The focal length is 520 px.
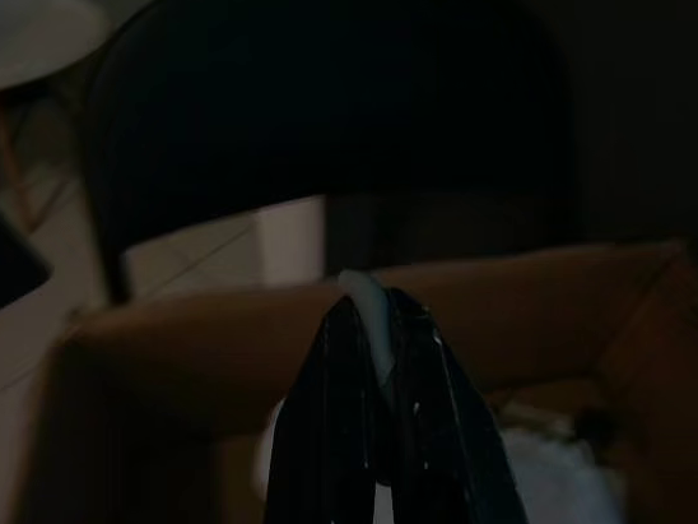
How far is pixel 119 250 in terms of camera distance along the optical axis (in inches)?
16.44

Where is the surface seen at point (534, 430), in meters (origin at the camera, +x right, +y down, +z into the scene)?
(0.160, 0.145, 0.462)

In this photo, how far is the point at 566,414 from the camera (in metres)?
0.490

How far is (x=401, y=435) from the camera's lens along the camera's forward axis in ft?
0.244

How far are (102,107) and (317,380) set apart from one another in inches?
14.86

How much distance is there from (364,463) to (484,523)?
0.016 m

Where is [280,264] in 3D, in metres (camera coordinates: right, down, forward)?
(-0.111, 0.003, 0.850)

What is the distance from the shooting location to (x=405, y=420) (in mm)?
74

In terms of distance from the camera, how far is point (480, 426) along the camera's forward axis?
0.245 feet

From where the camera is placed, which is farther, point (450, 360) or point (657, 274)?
point (657, 274)

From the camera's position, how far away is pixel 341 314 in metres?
0.095

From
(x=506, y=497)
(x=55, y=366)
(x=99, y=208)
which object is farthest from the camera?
(x=99, y=208)

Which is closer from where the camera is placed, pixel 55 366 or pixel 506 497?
pixel 506 497

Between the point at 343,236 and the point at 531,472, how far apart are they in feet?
1.611

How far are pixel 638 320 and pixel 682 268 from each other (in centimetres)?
6.6

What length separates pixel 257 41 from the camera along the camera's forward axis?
395 mm

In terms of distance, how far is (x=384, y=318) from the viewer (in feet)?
0.301

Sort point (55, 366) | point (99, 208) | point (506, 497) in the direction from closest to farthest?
point (506, 497), point (55, 366), point (99, 208)

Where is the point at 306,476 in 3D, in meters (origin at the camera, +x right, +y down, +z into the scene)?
(-0.006, 0.028, 0.069)

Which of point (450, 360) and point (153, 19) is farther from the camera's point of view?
point (153, 19)

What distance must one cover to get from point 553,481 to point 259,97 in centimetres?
33.9

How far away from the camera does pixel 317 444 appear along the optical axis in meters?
0.071
